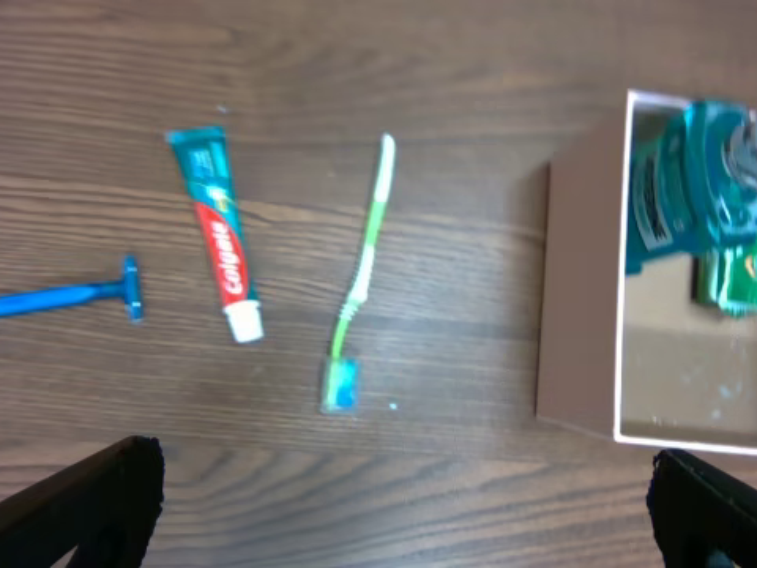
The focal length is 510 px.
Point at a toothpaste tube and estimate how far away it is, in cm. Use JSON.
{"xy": [201, 144], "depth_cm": 33.1}
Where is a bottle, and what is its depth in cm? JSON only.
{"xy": [723, 156], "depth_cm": 23.6}
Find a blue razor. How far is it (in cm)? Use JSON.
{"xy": [52, 298], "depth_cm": 30.2}
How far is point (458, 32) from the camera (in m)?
0.380
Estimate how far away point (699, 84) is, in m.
0.404
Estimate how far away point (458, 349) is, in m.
0.348
